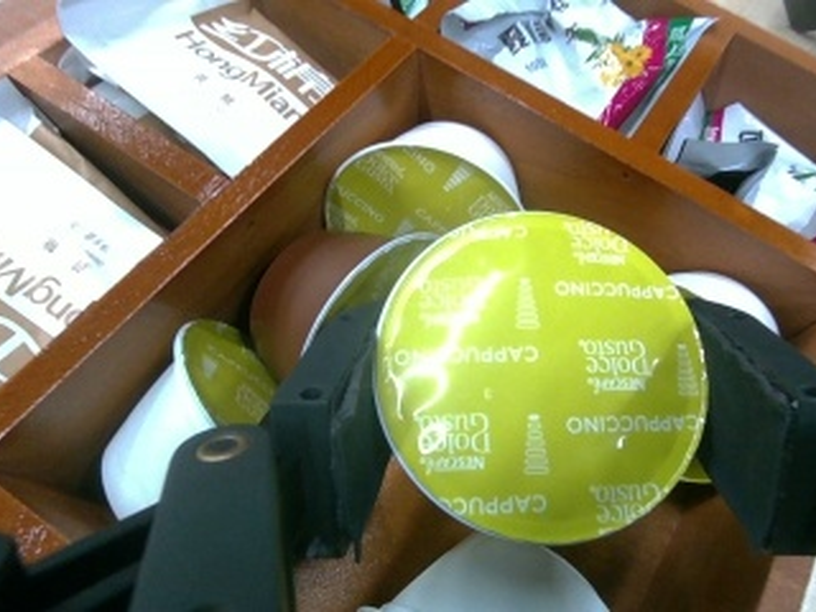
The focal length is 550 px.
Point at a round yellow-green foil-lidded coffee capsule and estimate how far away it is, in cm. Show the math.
Position in the image: (541, 371)
Edge pixels: (540, 212), (540, 541)
Apparent size = 541 - 212 = 329 px
Physical size: about 4.5 cm
Depth = focal length * physical size / apparent size = 550 * 4.5 / 329 = 7.5 cm
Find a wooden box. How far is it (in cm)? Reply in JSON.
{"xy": [24, 439], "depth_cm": 9.1}
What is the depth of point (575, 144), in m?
0.134
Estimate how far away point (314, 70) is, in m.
0.148
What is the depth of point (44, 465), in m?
0.097
